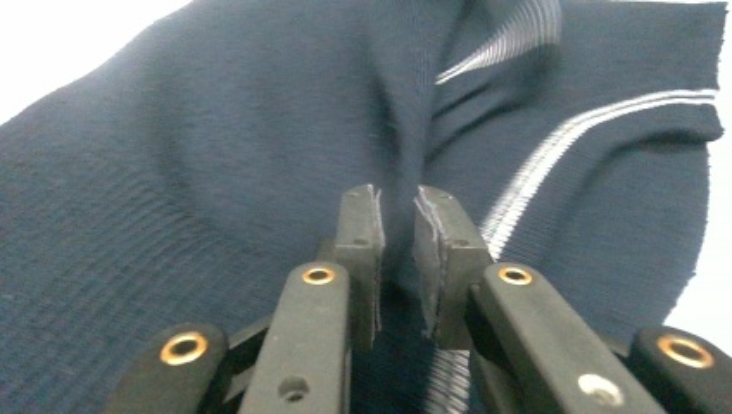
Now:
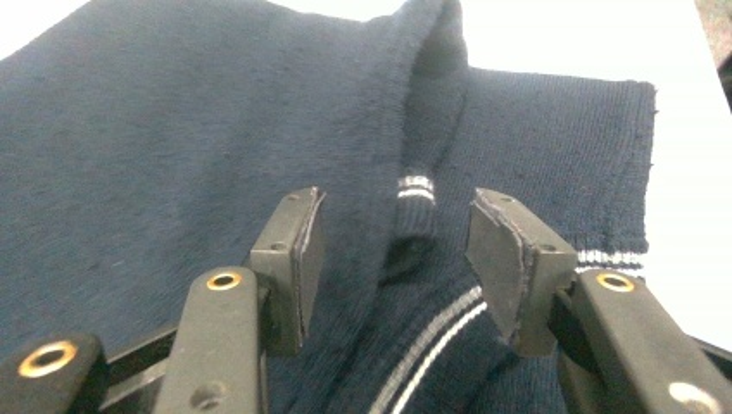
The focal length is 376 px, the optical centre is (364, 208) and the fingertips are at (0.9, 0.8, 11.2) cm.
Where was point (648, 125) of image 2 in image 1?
[718, 53]
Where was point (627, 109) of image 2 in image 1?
[700, 34]
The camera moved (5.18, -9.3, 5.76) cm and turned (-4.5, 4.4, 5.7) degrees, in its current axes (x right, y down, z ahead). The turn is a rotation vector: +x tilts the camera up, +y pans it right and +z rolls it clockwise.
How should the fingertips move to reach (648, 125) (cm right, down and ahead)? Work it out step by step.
Match in image 1: (718, 53)
Lens distortion: small
Corrected for the turn = (718, 53) rotated by (4.5, -4.4, -5.7) degrees = (662, -4)
Disparity in y = -4 - 125 = -129 px
Pixels from centre = -4 - 208 = -212 px
Depth = (focal length * move down - pixels from centre * move ahead) / disparity = (376 * (-9.3) - (-212) * 5.76) / (-129) = (-3496.8 - (-1221.12)) / (-129) = -2275.68 / (-129) = 17.6 cm
Right of the camera ~ 13.4 cm
Down from the camera ~ -4.0 cm
Offset = (right, down, depth) - fingertips = (13.4, -4.0, 17.6) - (0.9, 0.8, 11.2) = (12.5, -4.8, 6.4) cm
Between the fingers? no
